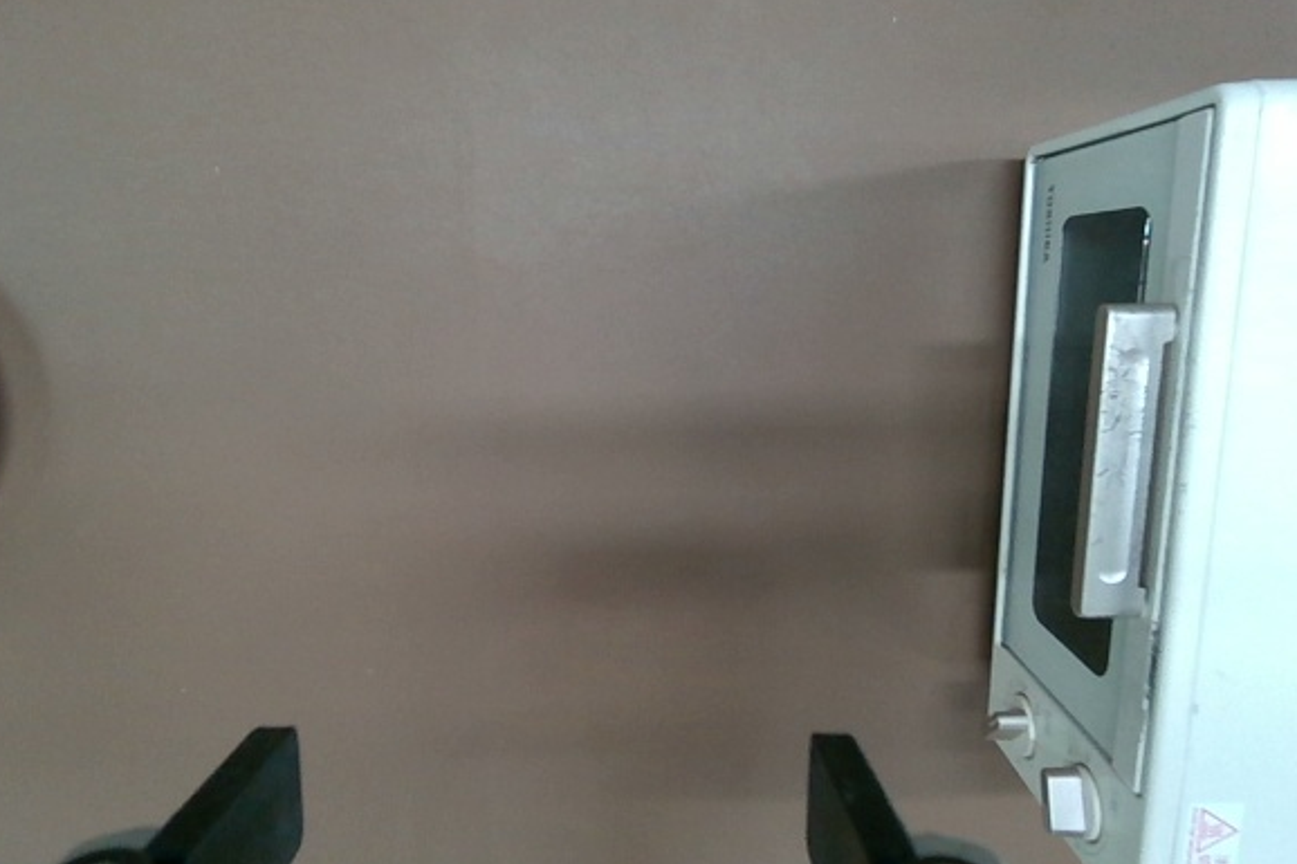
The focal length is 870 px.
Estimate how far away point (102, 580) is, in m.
0.587
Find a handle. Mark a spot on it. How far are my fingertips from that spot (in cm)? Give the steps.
Where the fingertips would meet: at (570, 734), depth: about 15.5 cm
Handle: at (1132, 335), depth: about 34.9 cm
Forward = object depth - fingertip depth = 34.9 - 15.5 = 19.4 cm
Right of the fingertips: about 21.6 cm
Down from the fingertips: about -9.5 cm
Distance = sqrt(forward^2 + right^2 + down^2) = sqrt(19.4^2 + 21.6^2 + (-9.5)^2) = 30.5 cm
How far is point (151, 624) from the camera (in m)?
0.592
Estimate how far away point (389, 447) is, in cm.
56.3
